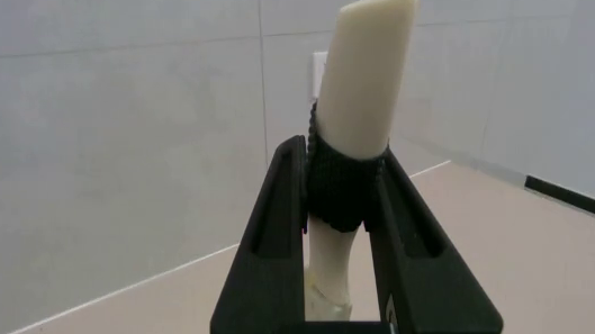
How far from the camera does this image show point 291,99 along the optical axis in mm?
565

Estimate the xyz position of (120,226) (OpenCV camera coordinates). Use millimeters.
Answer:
(-232, 79, 490)

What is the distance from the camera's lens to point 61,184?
428mm

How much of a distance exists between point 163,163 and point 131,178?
4.3 centimetres

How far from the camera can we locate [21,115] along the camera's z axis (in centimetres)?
38.2

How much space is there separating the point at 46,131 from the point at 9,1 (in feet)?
0.41

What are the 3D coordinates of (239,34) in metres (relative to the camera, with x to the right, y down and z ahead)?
(-0.075, -0.173, 0.484)

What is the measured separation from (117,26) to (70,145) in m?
0.14

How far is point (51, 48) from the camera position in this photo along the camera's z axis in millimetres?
378

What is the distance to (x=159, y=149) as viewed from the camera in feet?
1.56

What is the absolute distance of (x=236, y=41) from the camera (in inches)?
19.08

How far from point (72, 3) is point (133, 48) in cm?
6.8

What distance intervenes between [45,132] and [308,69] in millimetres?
351

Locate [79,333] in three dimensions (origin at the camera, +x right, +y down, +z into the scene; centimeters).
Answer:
(-27.2, 20.8, 46.1)

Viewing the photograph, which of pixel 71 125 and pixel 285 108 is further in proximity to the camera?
pixel 285 108

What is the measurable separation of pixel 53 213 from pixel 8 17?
21.2 cm

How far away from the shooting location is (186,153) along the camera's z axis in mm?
501

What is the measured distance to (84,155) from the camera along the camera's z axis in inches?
16.94

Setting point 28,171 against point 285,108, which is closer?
point 28,171

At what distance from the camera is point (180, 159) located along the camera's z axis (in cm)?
50.0
